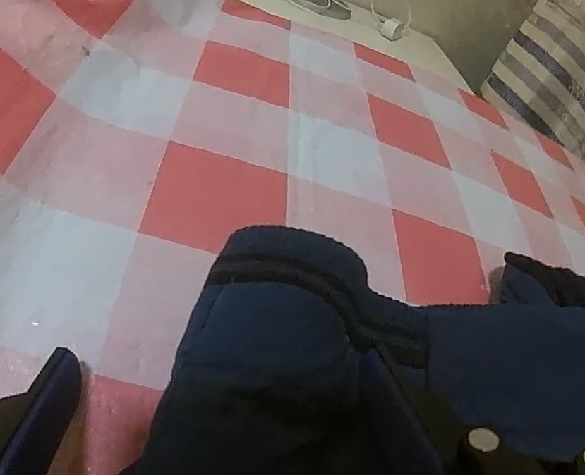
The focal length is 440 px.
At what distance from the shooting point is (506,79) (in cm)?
82.9

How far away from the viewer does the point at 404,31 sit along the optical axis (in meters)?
0.96

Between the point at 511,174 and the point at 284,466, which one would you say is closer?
the point at 284,466

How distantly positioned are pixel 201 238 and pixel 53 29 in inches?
5.21

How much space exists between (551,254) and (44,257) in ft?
0.99

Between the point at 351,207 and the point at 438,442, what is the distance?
141 millimetres

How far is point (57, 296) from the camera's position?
118 mm

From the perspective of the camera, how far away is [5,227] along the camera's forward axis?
119mm

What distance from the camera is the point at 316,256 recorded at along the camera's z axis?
14.0cm

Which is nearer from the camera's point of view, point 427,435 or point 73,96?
point 427,435

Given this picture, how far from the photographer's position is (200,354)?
0.362 feet

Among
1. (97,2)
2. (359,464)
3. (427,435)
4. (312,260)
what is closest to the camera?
(427,435)

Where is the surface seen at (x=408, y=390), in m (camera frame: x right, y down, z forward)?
(0.029, 0.036, 0.097)

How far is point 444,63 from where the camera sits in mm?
920

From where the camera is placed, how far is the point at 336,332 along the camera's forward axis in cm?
12.7

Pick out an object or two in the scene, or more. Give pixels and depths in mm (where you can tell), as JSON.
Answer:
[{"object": "dark navy padded jacket", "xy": [539, 383]}, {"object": "red-and-white checked cover", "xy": [10, 144], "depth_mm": 134}]

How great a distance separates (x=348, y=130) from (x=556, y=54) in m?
0.79

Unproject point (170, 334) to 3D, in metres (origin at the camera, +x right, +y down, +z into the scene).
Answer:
(-0.038, 0.031, 0.132)
